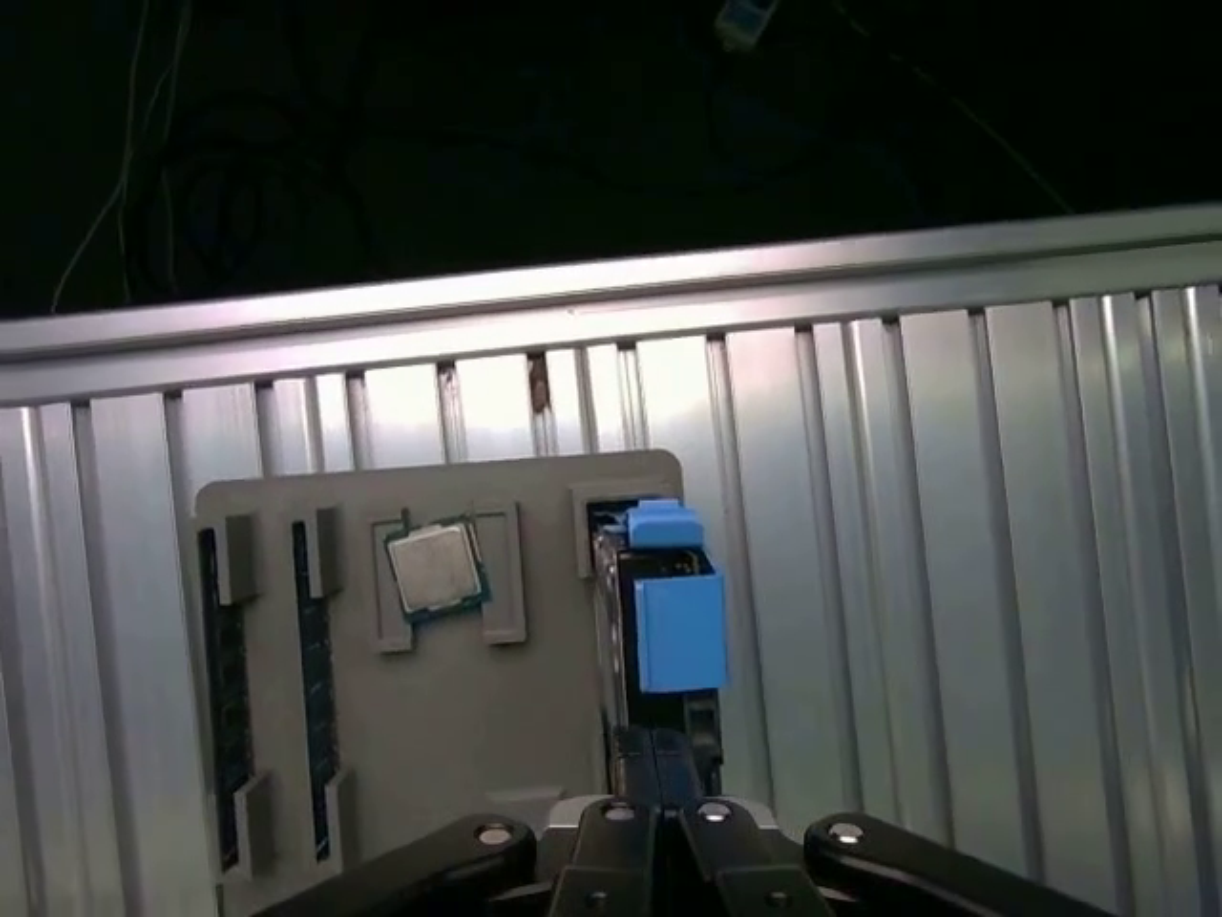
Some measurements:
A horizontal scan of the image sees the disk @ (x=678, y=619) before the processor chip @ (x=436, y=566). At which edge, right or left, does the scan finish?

left

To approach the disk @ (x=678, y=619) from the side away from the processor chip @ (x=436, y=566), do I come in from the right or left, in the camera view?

right

